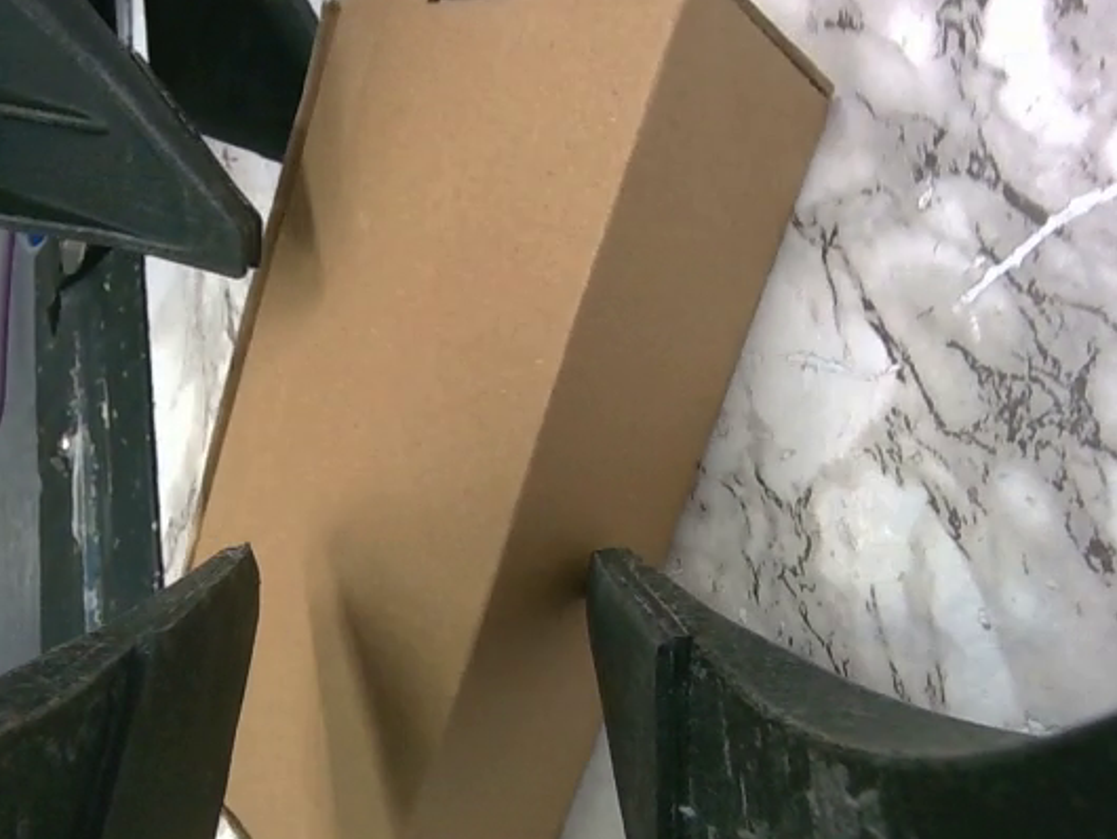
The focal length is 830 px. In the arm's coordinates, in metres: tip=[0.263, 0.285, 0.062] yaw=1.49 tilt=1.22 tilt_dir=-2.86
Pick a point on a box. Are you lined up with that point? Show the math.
Box: pixel (546, 167)
Going straight down, the gripper lands at: (421, 563)
Gap right in the image ≈ 0.035 m
Gap up in the image ≈ 0.060 m
Image right, in the arm's axes = (cos(yaw), sin(yaw)) = (cos(1.49), sin(1.49)) = (0.081, 0.997)
Image up, in the arm's axes = (-sin(yaw), cos(yaw)) = (-0.997, 0.081)
Move = gap right · image right + gap up · image up = 0.035 · (0.081, 0.997) + 0.060 · (-0.997, 0.081) = (-0.057, 0.040) m
Goal = tip + move = (0.263, 0.285) + (-0.057, 0.040) = (0.206, 0.325) m
Distance to move = √((-0.057)² + 0.040²) = 0.070 m
Lined up (within 0.02 m)? 0.070 ≥ 0.02, so no
